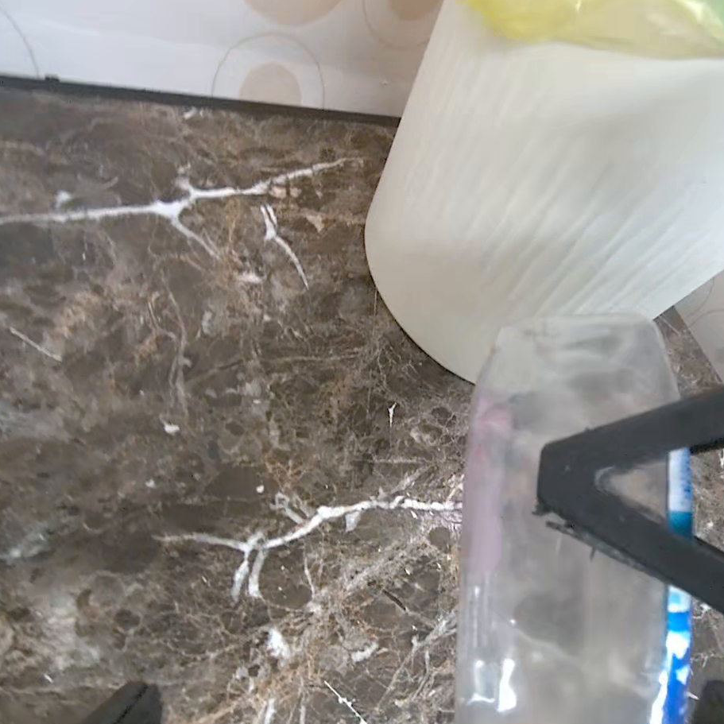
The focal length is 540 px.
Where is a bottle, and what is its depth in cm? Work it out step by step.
Position in the image: (570, 632)
Edge pixels: (460, 598), (689, 606)
Span in the image = sqrt((689 - 460)^2 + (606 - 598)^2) = 229 px
Real span: about 5.8 cm
Depth = focal length * real span / span in the image = 540 * 5.8 / 229 = 13.7 cm
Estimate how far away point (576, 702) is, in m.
0.132
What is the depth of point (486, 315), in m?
0.348
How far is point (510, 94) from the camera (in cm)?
25.8
